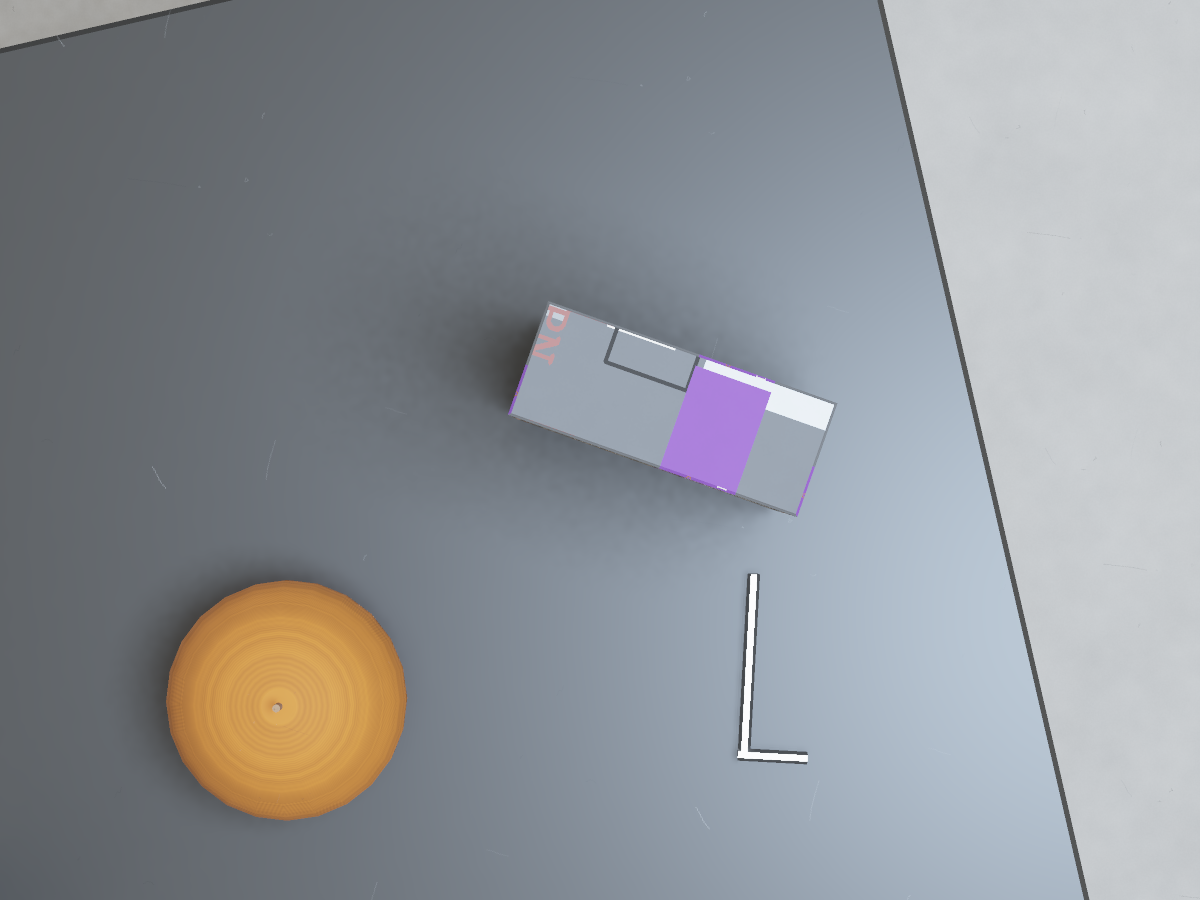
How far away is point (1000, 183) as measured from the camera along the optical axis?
2114 millimetres

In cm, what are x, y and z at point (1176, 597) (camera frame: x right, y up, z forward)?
(29.4, -7.5, 211.4)

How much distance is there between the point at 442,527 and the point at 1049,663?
76.9cm

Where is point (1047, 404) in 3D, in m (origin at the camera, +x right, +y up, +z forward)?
(0.228, 0.023, 2.114)

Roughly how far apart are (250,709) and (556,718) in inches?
4.78

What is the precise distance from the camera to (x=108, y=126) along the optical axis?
1.404 meters

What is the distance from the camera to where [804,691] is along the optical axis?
140.3cm

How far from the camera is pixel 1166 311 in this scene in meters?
2.114

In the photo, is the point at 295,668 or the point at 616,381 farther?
the point at 295,668

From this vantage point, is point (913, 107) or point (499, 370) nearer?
point (499, 370)

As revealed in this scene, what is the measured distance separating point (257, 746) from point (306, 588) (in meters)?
0.057

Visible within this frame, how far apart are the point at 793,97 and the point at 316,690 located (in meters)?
0.261

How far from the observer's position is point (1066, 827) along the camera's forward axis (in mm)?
1403

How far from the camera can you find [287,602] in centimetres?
134.6

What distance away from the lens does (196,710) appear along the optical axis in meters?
1.339

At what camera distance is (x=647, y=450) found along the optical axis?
48.70 inches

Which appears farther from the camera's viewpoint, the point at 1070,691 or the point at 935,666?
the point at 1070,691
